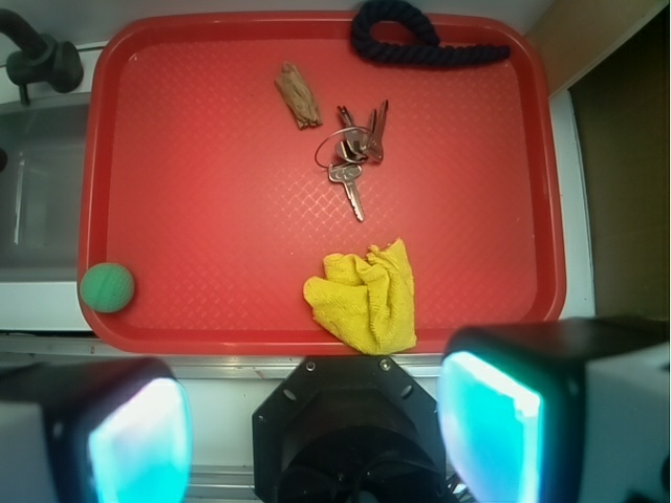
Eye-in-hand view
Along the viewing direction, how far away is pixel (286,176)?
12 in
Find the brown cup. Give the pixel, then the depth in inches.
There isn't a brown cup in this view.
How far is the silver keys from me, looking through this camera?
11 in
the depth at pixel (555,236)?
11 in
